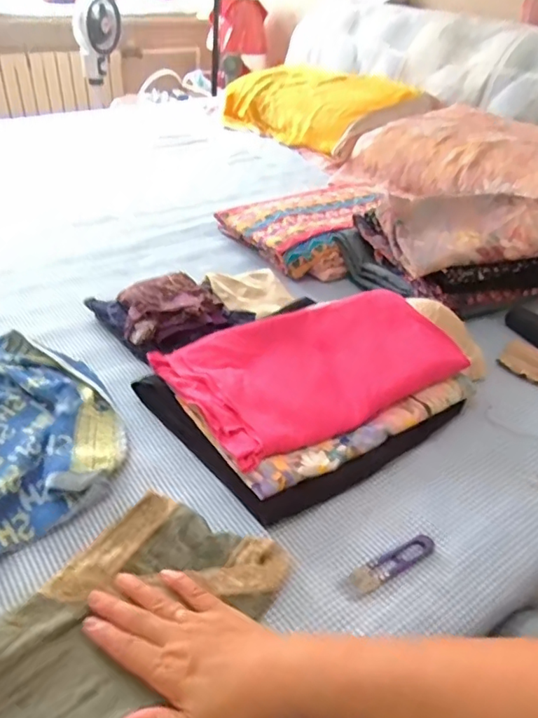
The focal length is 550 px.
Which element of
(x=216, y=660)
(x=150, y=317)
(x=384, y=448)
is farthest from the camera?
(x=150, y=317)

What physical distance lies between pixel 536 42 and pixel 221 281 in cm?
106.6

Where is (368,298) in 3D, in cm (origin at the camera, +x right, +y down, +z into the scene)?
(12.8, -7.8, 71.4)

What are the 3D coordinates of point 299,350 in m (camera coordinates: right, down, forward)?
(0.035, -0.010, 0.640)

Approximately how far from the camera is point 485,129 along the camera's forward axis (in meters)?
1.232

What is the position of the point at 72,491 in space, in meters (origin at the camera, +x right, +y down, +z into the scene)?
(-0.183, 0.123, 0.515)

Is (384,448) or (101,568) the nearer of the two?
(101,568)

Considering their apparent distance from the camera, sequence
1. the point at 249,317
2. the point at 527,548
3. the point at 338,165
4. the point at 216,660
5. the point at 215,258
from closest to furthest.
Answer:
the point at 216,660 → the point at 527,548 → the point at 249,317 → the point at 215,258 → the point at 338,165

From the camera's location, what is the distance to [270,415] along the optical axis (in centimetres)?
57.7

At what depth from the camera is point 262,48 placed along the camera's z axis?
95.48 inches

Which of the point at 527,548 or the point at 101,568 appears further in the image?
the point at 527,548

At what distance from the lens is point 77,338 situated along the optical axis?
2.368 ft

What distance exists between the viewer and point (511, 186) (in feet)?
3.537

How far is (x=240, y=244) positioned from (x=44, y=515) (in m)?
0.626

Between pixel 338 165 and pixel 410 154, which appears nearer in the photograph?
pixel 410 154

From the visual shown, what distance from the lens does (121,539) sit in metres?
0.483

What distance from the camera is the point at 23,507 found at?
0.507 meters

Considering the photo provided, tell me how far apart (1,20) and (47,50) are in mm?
186

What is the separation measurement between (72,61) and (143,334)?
7.023ft

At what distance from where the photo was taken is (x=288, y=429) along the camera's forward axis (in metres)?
0.575

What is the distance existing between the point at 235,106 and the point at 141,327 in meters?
1.211

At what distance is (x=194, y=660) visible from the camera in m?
0.383

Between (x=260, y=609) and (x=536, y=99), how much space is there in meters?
1.396
